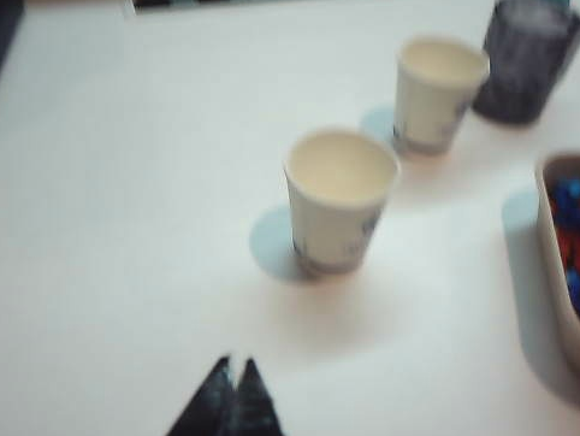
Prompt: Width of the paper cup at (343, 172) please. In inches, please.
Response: approx. 2.4in

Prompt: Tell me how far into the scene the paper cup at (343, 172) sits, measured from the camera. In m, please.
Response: approx. 0.392m

